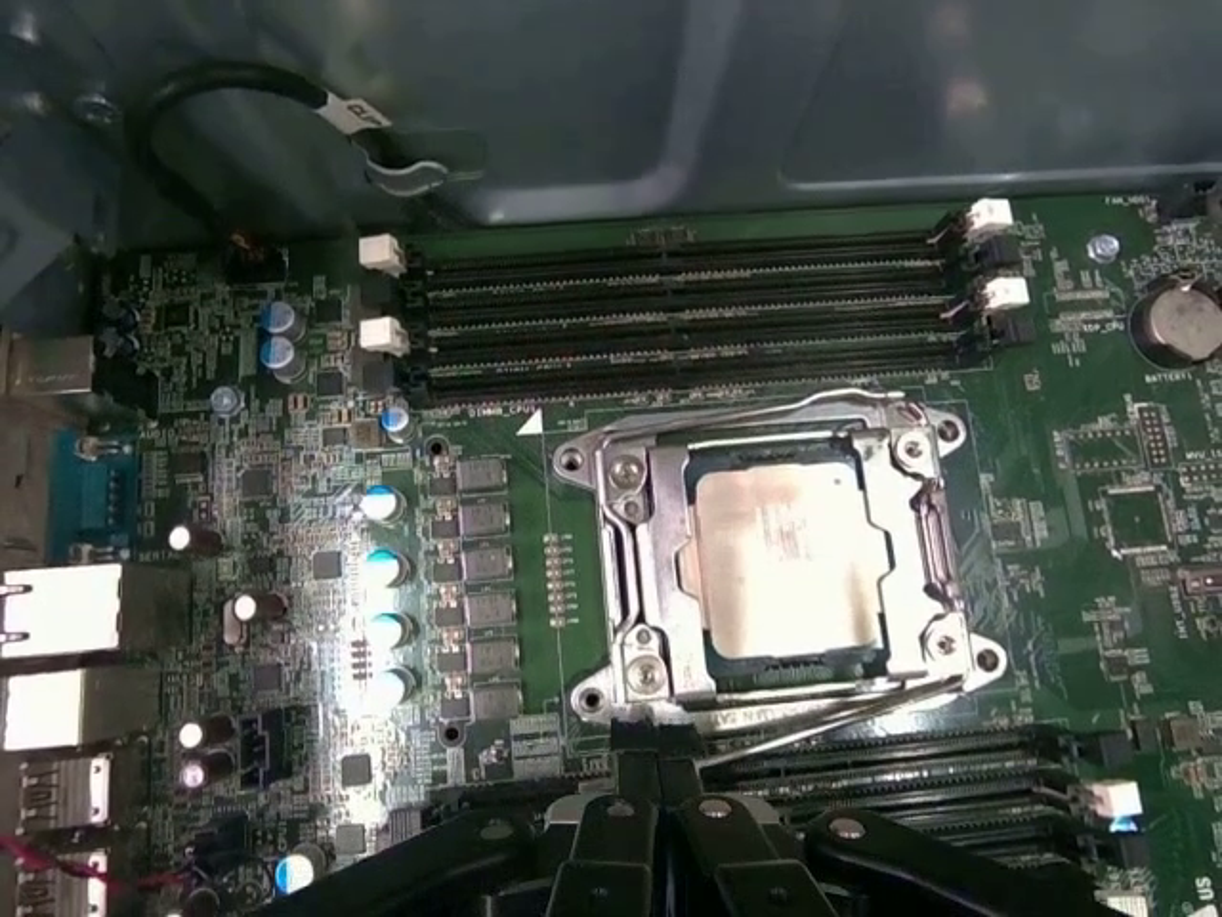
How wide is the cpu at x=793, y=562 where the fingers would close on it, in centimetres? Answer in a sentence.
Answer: A gripper closing on the cpu at x=793, y=562 needs an opening of about 4.6 cm.
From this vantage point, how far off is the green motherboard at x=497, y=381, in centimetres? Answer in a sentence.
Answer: Measured from the camera, the green motherboard at x=497, y=381 is 18.4 cm away.
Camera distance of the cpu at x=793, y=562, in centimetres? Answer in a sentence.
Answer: From the lens, the cpu at x=793, y=562 is about 17.5 cm away.
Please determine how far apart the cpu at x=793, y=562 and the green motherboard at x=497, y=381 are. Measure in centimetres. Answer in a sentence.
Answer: The green motherboard at x=497, y=381 lies at a distance from the cpu at x=793, y=562 of about 8.3 cm.
